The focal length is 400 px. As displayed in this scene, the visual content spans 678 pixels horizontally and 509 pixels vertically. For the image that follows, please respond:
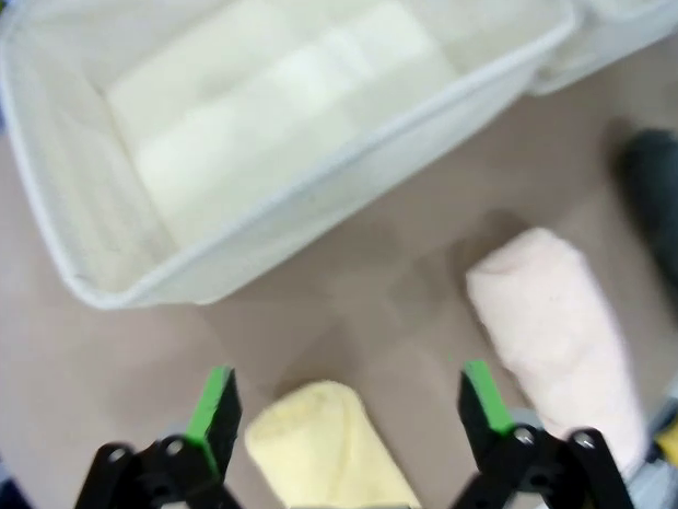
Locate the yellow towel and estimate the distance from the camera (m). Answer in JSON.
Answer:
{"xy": [327, 449], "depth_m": 0.212}

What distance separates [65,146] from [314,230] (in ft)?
0.544

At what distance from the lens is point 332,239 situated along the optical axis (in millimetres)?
285

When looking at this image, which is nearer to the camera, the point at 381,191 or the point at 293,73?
the point at 381,191

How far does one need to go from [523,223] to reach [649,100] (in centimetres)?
21.8

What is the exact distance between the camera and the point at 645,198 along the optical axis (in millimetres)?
252

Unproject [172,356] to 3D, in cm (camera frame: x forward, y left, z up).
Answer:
(27.9, 12.8, -7.7)

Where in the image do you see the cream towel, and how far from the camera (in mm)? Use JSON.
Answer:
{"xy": [557, 334], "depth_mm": 220}

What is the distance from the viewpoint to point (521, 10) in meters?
0.188

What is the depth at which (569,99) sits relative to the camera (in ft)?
0.959

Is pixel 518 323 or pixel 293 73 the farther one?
pixel 293 73

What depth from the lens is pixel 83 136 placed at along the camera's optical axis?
0.222 m

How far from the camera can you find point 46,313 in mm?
278

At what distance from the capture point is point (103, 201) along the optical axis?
21.1 cm

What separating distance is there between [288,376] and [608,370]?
22.8 cm

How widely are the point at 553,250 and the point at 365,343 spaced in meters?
0.145

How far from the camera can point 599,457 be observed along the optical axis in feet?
0.254

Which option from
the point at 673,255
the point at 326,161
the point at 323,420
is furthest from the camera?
the point at 673,255

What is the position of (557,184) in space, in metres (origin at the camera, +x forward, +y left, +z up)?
(0.289, -0.179, 0.058)
